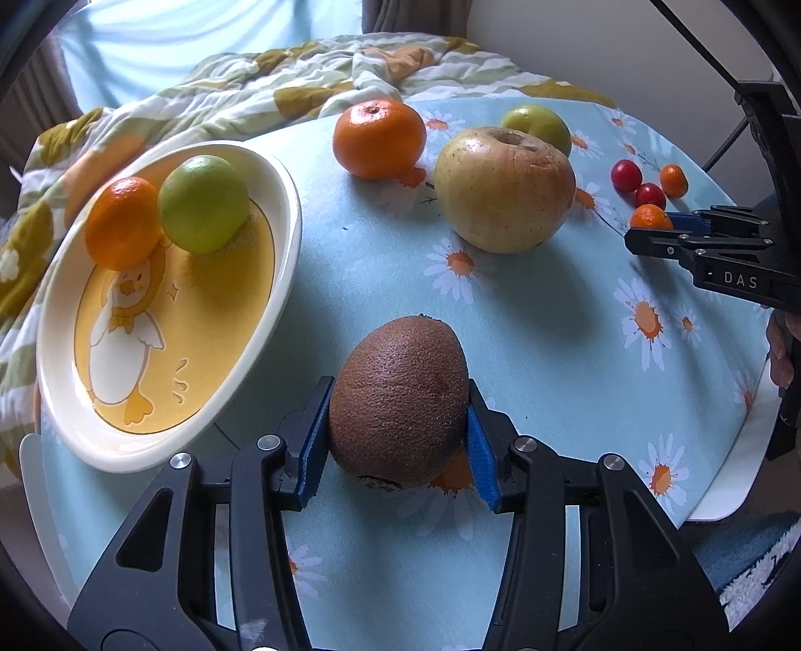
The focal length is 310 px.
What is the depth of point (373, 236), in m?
0.168
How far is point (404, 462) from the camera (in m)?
0.085
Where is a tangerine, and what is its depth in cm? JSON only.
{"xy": [379, 136], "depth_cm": 15.4}
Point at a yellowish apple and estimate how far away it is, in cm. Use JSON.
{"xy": [504, 186], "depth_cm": 11.6}
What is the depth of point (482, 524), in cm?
10.5
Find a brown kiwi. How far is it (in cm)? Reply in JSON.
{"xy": [401, 389], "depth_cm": 9.2}
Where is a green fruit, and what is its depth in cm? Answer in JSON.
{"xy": [204, 202], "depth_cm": 12.2}
